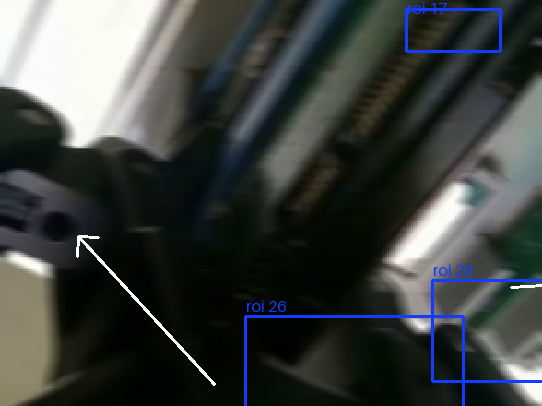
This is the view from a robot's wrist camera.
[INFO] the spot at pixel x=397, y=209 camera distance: 9 centimeters.
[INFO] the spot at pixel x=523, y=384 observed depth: 32 centimeters.
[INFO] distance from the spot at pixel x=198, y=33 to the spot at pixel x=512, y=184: 14 centimeters.
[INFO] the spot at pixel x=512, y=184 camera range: 25 centimeters.
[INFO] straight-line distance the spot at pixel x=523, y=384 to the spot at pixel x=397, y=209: 28 centimeters.
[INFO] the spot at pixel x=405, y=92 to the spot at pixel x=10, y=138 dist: 6 centimeters.
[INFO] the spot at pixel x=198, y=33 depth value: 22 centimeters.
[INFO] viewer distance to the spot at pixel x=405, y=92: 8 centimeters.
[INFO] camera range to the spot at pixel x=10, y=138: 9 centimeters.
